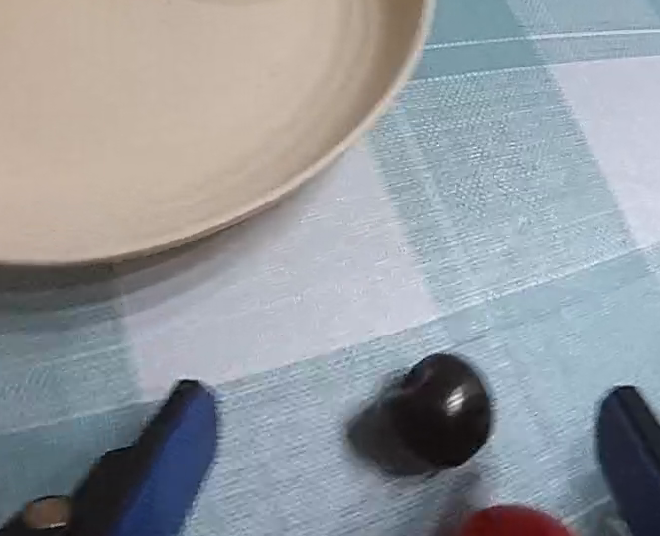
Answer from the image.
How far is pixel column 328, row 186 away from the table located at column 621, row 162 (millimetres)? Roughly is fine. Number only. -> 114
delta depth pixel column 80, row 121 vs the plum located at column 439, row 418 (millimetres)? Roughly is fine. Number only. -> 31
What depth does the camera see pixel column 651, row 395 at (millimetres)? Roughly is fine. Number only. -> 177
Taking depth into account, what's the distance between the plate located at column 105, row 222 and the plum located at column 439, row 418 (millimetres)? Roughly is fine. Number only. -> 105
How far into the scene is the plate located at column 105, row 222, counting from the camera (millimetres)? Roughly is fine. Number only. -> 166
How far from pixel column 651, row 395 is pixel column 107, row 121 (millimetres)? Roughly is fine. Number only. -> 194
